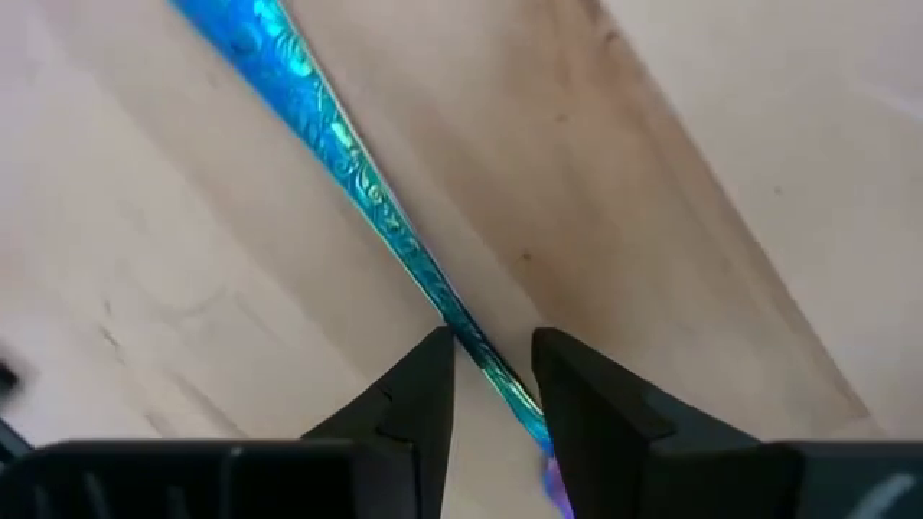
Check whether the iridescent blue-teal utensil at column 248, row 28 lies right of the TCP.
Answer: no
